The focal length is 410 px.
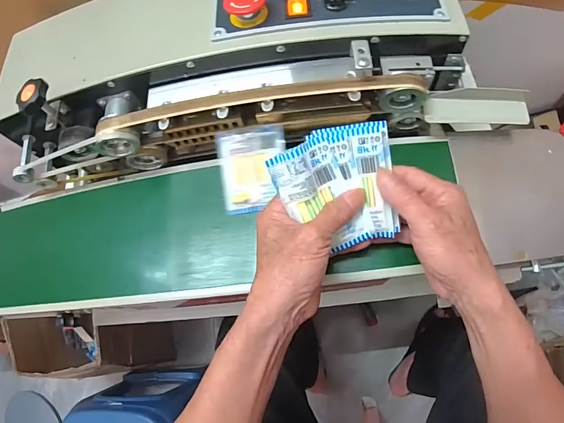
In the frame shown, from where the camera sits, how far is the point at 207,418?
11.77 inches

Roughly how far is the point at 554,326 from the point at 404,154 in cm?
52.6

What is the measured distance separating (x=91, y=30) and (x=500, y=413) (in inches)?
22.53

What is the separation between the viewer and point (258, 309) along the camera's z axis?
12.59 inches

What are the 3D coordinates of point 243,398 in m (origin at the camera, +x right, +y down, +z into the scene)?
(-0.035, 0.150, 0.310)

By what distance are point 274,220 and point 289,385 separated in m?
0.300

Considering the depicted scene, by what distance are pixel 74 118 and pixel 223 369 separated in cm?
31.3

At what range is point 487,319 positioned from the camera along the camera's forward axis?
0.297 metres

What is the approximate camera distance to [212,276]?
441 mm

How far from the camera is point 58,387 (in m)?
1.045

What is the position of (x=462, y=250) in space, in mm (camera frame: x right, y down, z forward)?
(141, 29, 300)

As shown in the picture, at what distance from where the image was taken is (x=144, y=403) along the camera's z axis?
0.676m

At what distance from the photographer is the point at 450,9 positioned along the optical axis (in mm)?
357

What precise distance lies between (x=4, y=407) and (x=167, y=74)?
1.281m

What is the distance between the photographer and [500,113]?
15.73 inches

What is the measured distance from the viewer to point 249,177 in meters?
0.431

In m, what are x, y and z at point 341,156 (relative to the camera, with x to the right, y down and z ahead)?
(0.051, -0.048, 0.356)
